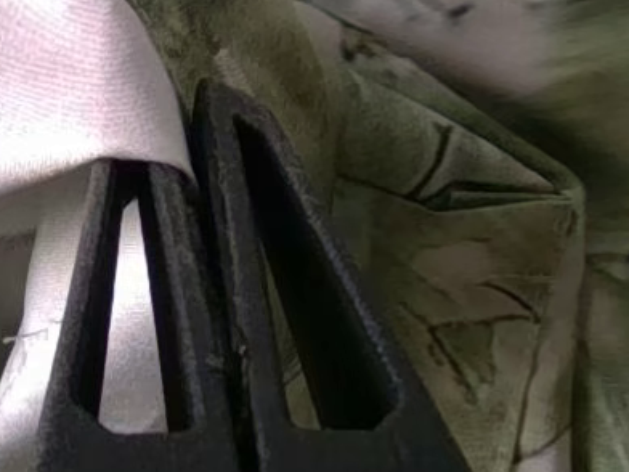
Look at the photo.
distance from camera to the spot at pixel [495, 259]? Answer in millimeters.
It's roughly 175 mm from the lens.
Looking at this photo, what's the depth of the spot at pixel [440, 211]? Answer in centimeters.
Its depth is about 17.3 cm.
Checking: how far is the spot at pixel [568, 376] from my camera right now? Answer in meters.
Somewhere near 0.185 m.
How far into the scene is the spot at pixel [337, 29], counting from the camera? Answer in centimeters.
Looks like 15.6 cm.
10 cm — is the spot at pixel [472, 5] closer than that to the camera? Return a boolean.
False
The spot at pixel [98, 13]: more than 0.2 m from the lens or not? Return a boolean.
False
